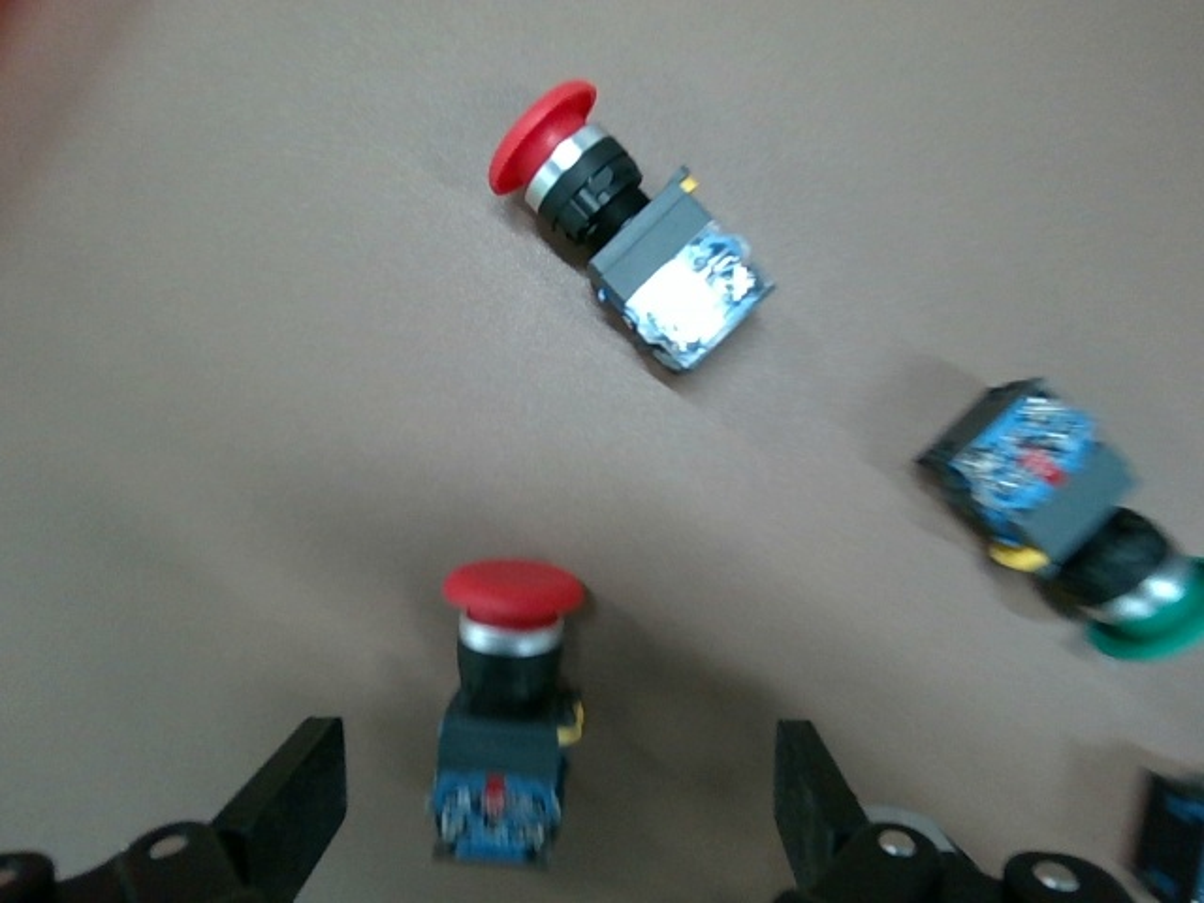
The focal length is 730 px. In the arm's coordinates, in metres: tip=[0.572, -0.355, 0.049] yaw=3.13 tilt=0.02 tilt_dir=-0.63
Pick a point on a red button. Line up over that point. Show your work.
Red button: pixel (506, 727)
Where the gripper would land: (578, 650)
Error right in the image ≈ -0.018 m
Error up in the image ≈ -0.011 m
Image right, in the arm's axes = (cos(yaw), sin(yaw)) = (cos(3.13), sin(3.13)) = (-1.000, 0.012)
Image up, in the arm's axes = (-sin(yaw), cos(yaw)) = (-0.012, -1.000)
Move = error right * image right + error up * image up = -0.018 * (-1.000, 0.012) + (-0.011) * (-0.012, -1.000) = (0.018, 0.011) m
Goal = tip + move = (0.572, -0.355) + (0.018, 0.011) = (0.590, -0.344) m
Distance to move = sqrt(0.018^2 + 0.011^2) = 0.021 m
Already lined up (within 0.02 m)? 0.021 >= 0.02, so no
